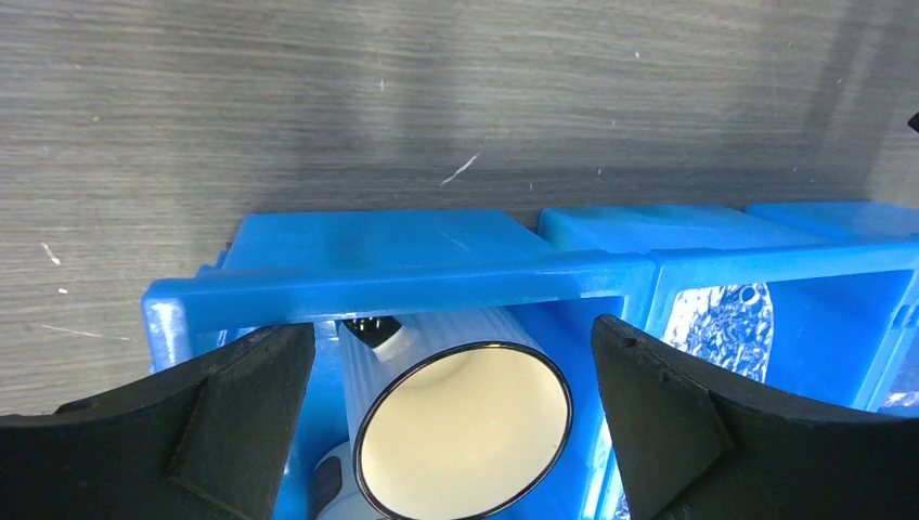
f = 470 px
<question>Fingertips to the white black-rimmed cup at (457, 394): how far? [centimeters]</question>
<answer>5 cm</answer>
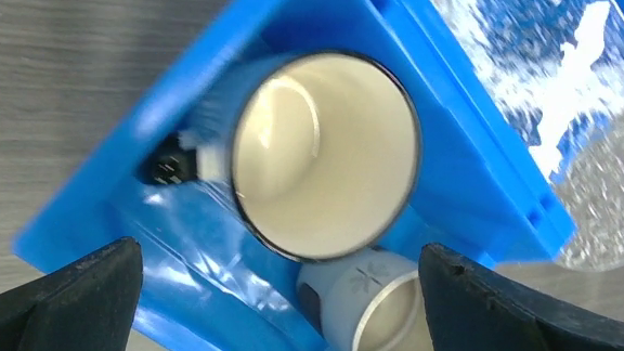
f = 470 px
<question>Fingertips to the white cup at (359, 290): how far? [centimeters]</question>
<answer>11 cm</answer>
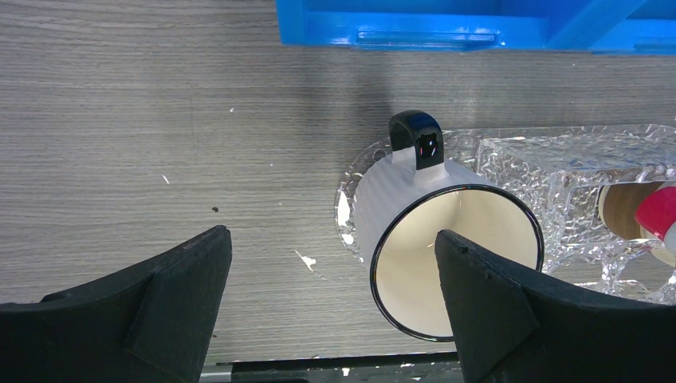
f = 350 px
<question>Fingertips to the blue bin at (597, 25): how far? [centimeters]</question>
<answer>16 cm</answer>
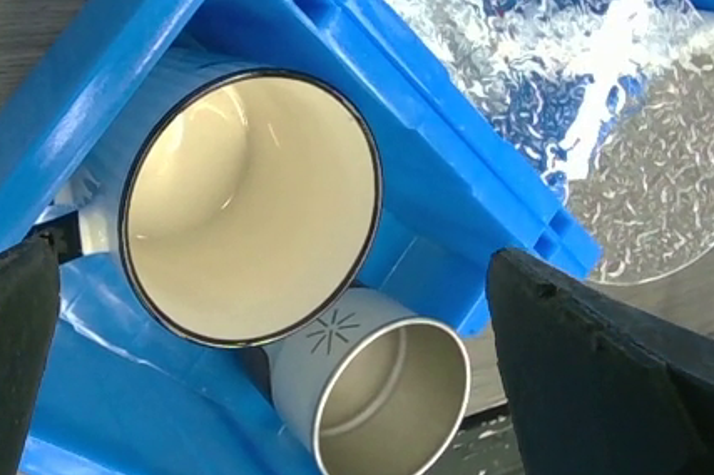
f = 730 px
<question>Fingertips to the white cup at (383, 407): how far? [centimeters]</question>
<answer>20 cm</answer>
